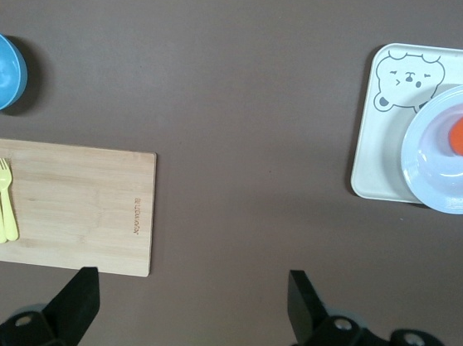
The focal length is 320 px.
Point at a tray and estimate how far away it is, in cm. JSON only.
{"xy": [409, 74], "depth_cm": 54.1}
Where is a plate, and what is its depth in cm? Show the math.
Location: (441, 177)
Endpoints: (438, 94), (438, 210)
Apparent size = 210 − 94 = 116 px
True size ≈ 20.3 cm
Depth = focal length × true size ÷ apparent size = 320 × 20.3 ÷ 116 = 56.0 cm
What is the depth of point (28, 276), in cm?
62.7
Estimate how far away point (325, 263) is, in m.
0.608
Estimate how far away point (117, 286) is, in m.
0.625
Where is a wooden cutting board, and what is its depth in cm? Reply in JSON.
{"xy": [83, 199], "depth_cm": 58.2}
